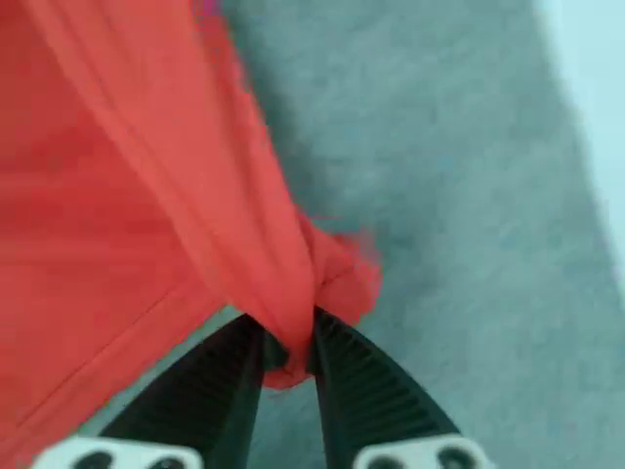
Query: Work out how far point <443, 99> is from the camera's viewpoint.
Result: 9.6in
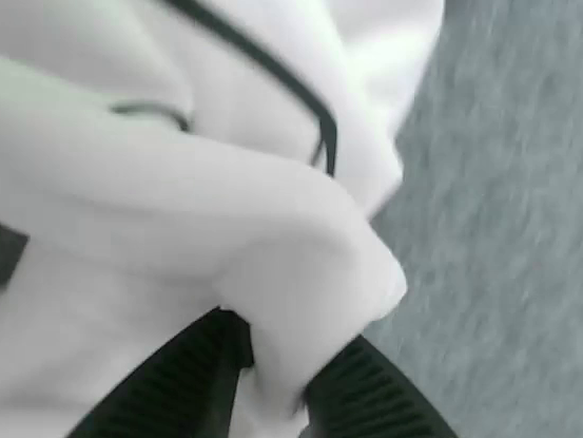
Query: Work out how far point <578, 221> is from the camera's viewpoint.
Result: 9.3in
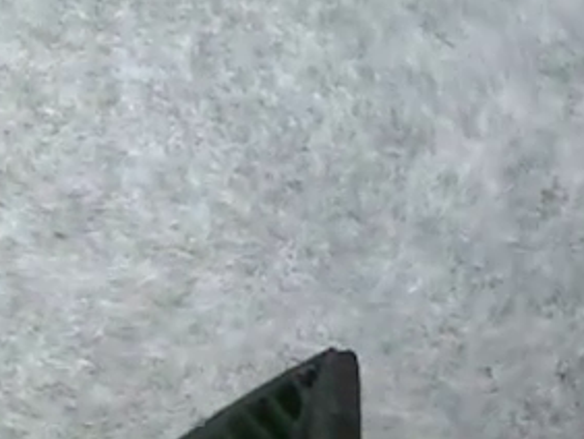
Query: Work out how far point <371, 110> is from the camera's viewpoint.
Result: 8.6in
